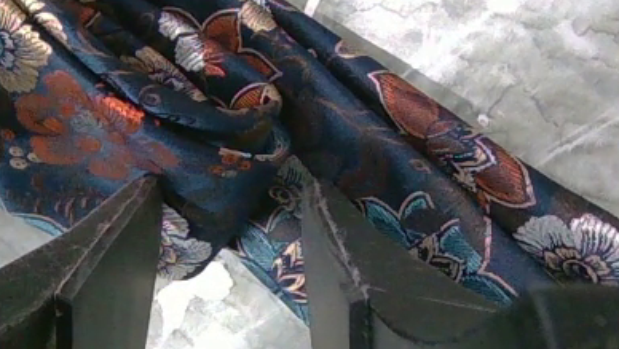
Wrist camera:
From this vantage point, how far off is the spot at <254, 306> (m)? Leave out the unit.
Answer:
0.178
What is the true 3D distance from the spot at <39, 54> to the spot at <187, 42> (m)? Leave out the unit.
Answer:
0.030
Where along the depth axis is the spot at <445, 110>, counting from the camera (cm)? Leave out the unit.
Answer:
13.7
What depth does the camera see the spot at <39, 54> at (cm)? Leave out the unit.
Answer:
12.4
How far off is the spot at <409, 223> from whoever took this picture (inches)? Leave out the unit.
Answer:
5.4
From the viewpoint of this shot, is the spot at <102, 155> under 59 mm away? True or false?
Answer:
false
